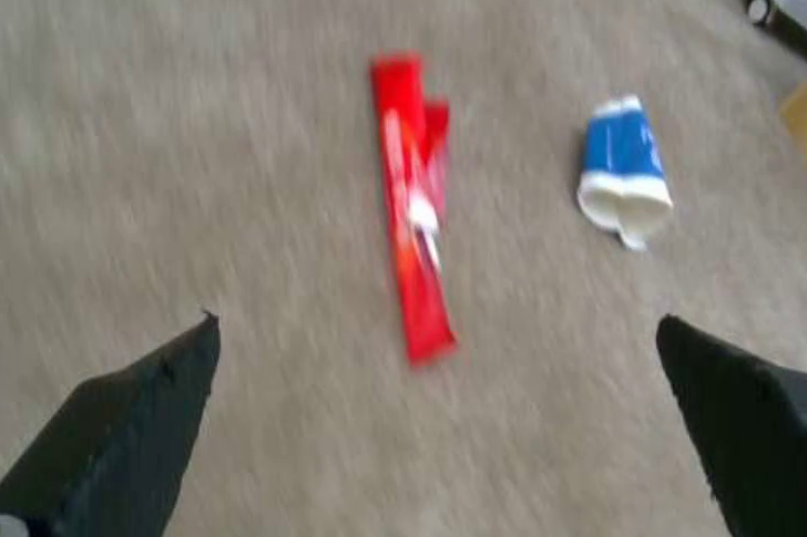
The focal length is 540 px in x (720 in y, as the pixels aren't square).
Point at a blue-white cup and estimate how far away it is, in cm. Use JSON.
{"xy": [624, 167], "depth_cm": 55.0}
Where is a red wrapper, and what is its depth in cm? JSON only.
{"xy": [415, 208], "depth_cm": 43.8}
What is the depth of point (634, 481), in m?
0.47
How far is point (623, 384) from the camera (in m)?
0.51
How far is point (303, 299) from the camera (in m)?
0.38
